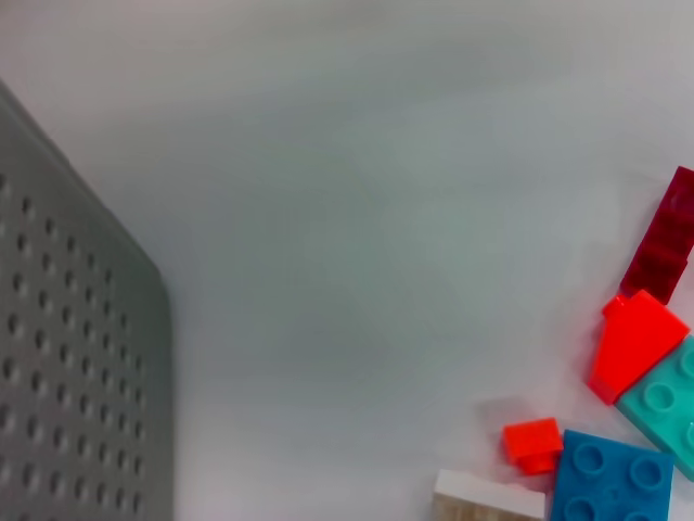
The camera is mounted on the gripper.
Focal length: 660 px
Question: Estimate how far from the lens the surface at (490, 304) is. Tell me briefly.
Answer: The surface at (490, 304) is at a depth of 23.1 centimetres.

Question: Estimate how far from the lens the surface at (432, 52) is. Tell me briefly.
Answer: The surface at (432, 52) is at a depth of 28.3 centimetres.

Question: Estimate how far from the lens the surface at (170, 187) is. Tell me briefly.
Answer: The surface at (170, 187) is at a depth of 27.7 centimetres.

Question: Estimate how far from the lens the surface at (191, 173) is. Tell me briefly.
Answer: The surface at (191, 173) is at a depth of 27.9 centimetres.

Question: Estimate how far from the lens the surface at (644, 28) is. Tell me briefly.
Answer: The surface at (644, 28) is at a depth of 26.8 centimetres.

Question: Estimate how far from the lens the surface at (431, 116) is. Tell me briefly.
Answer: The surface at (431, 116) is at a depth of 26.9 centimetres.

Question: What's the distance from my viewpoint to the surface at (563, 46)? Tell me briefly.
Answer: In this image, the depth of the surface at (563, 46) is roughly 27.2 centimetres.

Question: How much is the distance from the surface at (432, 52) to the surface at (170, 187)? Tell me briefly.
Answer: The straight-line distance between the surface at (432, 52) and the surface at (170, 187) is 12.4 centimetres.

